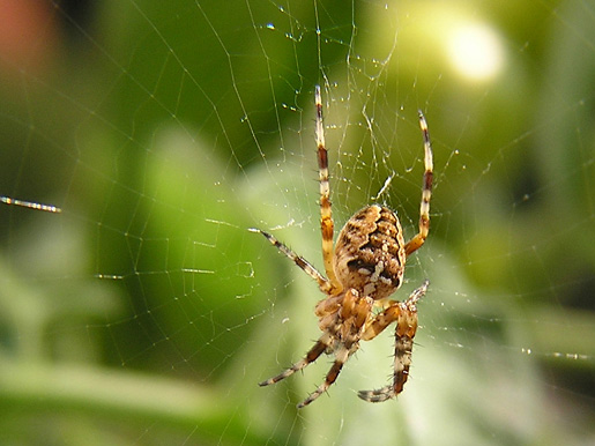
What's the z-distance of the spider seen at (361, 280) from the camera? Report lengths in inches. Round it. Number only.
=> 4
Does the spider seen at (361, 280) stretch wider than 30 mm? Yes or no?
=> no
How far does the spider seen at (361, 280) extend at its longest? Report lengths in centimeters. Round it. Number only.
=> 3
